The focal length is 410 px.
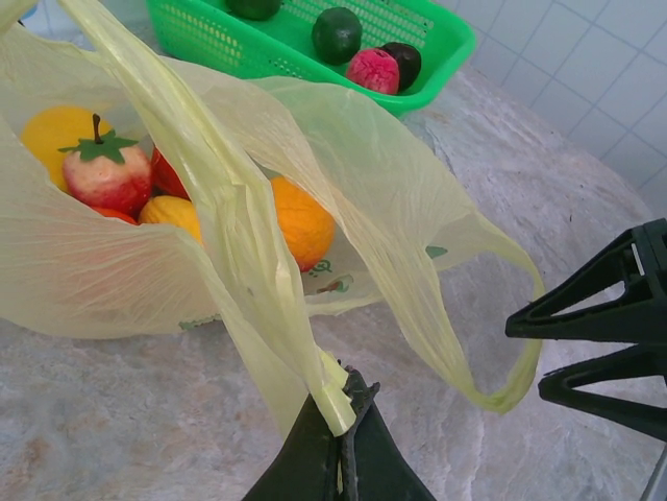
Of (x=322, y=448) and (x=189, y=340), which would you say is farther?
(x=189, y=340)

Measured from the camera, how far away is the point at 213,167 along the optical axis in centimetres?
8.4

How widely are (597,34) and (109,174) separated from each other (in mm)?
672

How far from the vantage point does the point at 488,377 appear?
1.088 feet

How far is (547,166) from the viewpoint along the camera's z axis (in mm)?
538

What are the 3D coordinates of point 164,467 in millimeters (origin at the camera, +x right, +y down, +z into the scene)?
(-102, 130, 246)

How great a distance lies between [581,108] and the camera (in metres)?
0.639

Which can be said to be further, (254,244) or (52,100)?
(52,100)

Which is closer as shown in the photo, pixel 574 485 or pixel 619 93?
pixel 574 485

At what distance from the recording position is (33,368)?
0.854ft

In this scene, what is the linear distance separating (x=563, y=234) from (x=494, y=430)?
0.261m

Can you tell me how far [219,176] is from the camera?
0.085 meters

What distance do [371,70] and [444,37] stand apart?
0.130 metres

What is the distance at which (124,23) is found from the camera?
51.8 centimetres

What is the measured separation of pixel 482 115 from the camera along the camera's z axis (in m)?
0.576

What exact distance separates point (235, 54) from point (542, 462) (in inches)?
18.09

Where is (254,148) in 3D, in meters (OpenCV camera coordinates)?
(-0.045, -0.061, 0.239)

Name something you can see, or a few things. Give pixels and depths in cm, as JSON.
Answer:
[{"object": "glossy plastic fruits", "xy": [302, 221], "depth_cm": 28.3}, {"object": "thin translucent pale-yellow plastic bag", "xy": [125, 271], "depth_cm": 23.2}]
